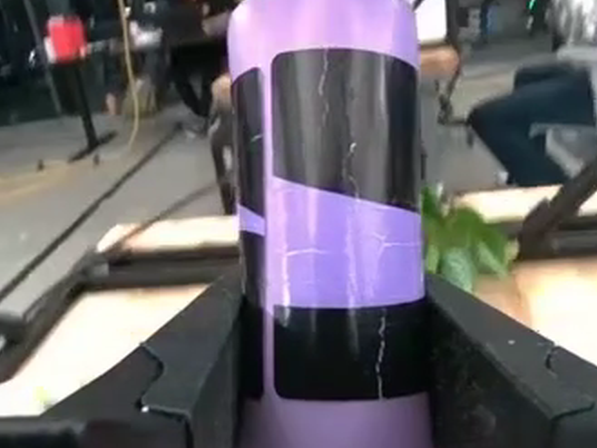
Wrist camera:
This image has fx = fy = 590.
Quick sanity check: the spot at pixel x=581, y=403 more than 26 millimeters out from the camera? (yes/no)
yes
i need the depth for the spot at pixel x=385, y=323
91 millimeters or so.
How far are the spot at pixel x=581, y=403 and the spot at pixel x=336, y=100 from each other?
Estimated: 52 millimeters.
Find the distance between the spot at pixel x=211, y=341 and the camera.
75 millimeters.
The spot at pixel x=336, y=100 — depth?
Maybe 89 millimeters.
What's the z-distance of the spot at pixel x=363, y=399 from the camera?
The camera is 89 millimeters from the spot at pixel x=363, y=399.
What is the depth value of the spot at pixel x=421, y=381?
Depth: 92 millimeters.
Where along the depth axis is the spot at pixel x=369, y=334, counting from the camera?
90 millimeters from the camera.
